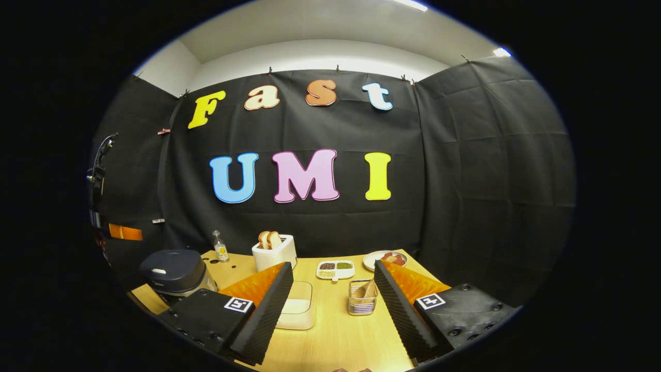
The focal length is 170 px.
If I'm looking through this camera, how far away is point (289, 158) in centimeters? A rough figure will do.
91 centimetres.
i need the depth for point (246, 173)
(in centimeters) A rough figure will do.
86 centimetres.
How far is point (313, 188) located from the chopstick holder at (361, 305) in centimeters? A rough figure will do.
72 centimetres.
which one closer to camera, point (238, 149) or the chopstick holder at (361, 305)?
The chopstick holder at (361, 305).
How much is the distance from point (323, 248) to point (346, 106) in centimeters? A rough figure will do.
105 centimetres.
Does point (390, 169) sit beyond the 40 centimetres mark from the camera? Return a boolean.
True
